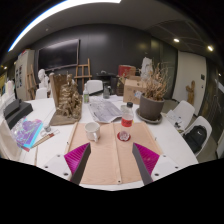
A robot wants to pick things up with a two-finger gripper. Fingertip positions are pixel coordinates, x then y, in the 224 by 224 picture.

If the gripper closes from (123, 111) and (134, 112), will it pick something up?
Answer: No

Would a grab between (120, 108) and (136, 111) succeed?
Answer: No

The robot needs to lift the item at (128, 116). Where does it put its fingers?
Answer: [[123, 108], [133, 109]]

